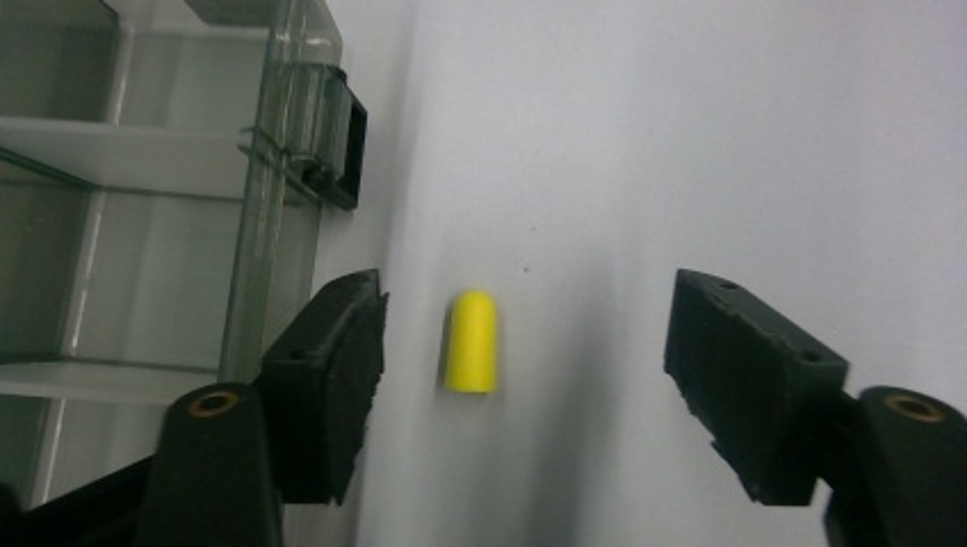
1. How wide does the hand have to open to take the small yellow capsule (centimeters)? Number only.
1.1
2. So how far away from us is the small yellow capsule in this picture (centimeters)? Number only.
11.8
